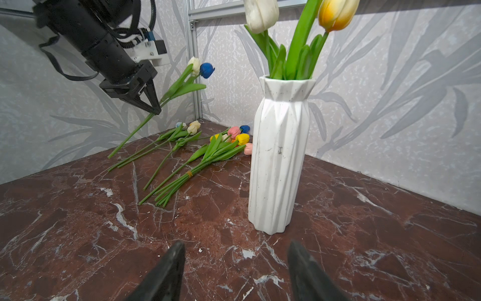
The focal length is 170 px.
> In a horizontally flipped copy of this photo, is the white tulip at (261, 9) to the left or right of the yellow tulip at (336, 10)?
right
> Which way does the yellow tulip at (336, 10) slide in the picture if it's pulled away from the white tulip at (261, 9), right or left?
right
> Were the white ribbed vase dragged directly away from the gripper, would it drift left or right in this view?
right
> As seen from the camera, a string stretched from the white ribbed vase to the gripper would run in which direction, left or right?
left
> If you crop this photo from the top edge downward, is the yellow tulip at (336, 10) the last of the two to be cut away, compared with the white ribbed vase?
no
